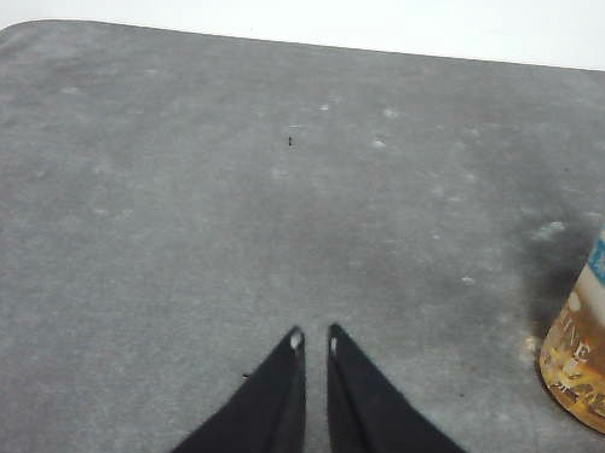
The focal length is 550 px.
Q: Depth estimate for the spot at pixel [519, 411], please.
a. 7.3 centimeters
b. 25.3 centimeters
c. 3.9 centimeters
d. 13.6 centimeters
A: b.
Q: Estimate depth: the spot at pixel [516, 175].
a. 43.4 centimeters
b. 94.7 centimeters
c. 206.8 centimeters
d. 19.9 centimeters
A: a.
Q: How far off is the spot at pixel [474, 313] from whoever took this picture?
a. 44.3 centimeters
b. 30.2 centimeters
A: b.
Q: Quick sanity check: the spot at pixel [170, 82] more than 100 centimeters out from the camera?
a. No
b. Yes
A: a.
